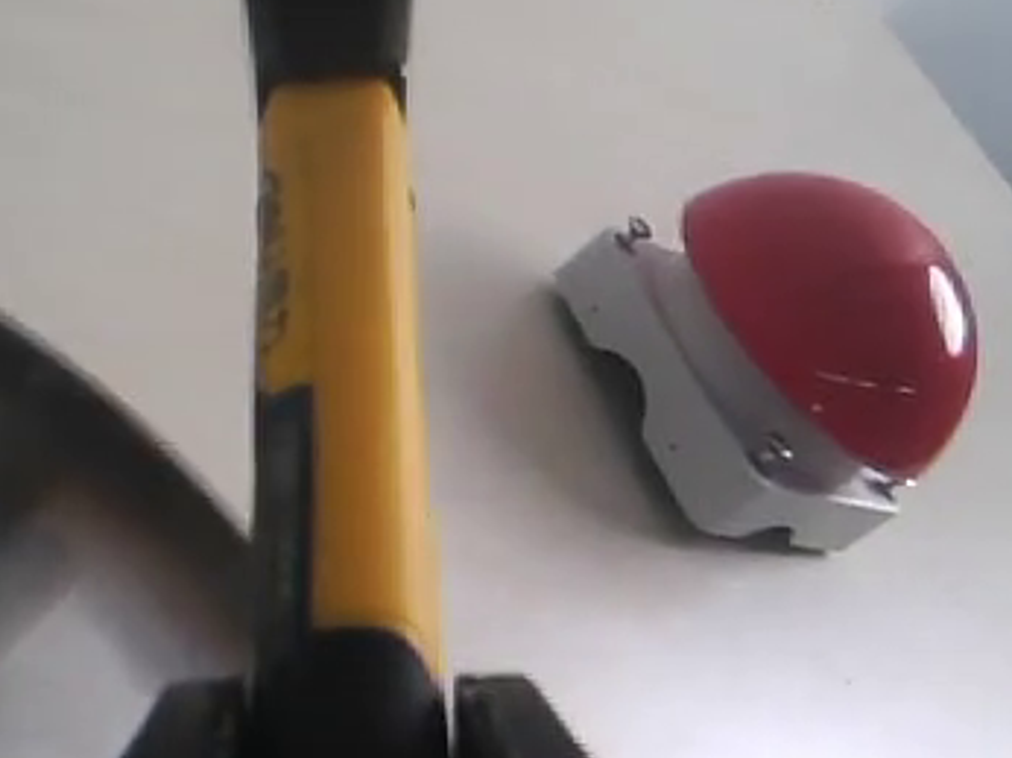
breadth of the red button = 8.1cm
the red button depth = 34.1cm
